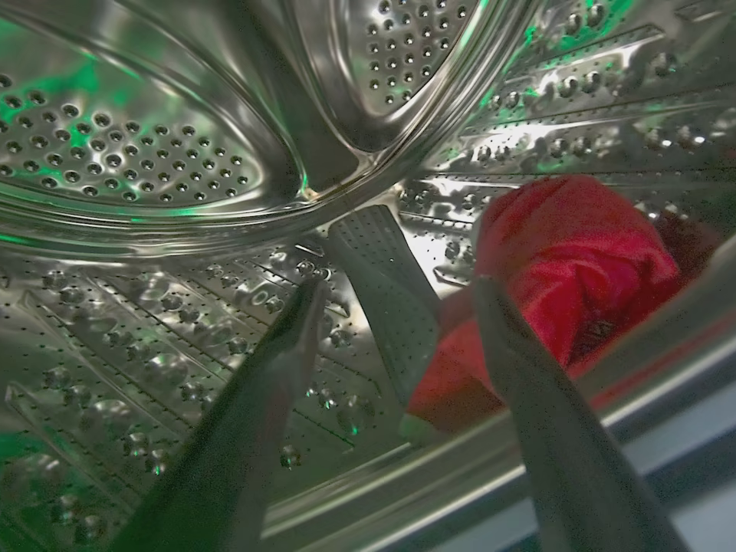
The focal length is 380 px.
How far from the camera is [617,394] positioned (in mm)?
147

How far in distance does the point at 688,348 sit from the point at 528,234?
93 mm

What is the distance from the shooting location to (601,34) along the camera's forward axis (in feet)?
0.857

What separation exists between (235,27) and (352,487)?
0.304 meters

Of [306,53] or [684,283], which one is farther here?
[306,53]

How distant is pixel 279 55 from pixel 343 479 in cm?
29.5

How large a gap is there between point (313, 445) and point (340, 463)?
2.0 centimetres

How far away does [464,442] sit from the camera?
0.176 m

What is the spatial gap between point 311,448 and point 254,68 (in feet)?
0.901

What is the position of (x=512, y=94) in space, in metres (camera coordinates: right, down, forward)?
(0.129, -0.163, 0.324)

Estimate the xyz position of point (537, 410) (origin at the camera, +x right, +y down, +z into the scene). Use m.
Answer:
(0.030, 0.024, 0.066)

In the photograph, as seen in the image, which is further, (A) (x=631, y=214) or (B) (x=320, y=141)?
(B) (x=320, y=141)

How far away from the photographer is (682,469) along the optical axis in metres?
0.124

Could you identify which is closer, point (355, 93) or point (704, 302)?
point (704, 302)

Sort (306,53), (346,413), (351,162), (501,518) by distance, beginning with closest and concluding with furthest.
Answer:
1. (501,518)
2. (346,413)
3. (306,53)
4. (351,162)

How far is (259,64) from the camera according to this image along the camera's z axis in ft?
0.972

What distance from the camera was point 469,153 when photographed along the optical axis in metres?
0.348

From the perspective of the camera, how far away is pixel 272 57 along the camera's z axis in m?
0.294

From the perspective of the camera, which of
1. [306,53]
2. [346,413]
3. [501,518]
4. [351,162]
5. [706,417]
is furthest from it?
[351,162]

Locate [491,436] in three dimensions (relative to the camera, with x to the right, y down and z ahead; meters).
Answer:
(0.056, 0.074, 0.170)

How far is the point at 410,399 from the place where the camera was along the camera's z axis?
0.700 ft

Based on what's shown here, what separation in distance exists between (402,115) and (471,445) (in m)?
0.300

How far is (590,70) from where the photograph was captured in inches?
10.56
